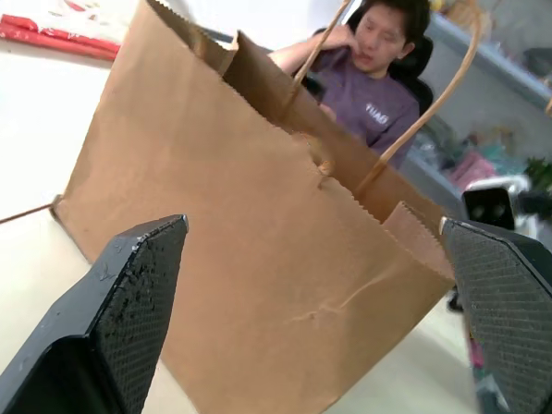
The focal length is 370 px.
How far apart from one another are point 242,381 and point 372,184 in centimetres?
15.4

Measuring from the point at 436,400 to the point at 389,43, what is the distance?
97.3cm

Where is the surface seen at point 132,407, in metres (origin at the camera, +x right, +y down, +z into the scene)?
(-0.027, 0.038, 0.067)

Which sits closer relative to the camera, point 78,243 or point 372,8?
point 78,243

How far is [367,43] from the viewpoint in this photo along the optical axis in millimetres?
1044

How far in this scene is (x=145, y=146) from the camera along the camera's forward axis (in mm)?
200

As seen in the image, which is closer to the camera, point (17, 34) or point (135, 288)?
point (135, 288)

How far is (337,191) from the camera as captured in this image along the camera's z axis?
6.04 inches

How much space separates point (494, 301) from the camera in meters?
0.08

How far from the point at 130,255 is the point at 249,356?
5.29 inches

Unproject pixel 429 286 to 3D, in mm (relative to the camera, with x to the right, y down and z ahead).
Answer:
(61, 32, 145)

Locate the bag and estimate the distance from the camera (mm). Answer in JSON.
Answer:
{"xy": [260, 261], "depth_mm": 175}

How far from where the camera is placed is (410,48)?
3.533 feet

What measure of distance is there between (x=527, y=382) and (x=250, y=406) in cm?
15.3

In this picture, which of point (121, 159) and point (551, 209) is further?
point (551, 209)

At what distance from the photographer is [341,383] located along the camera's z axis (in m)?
0.16

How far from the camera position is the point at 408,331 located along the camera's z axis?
0.15 meters

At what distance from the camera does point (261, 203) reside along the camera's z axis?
0.17m
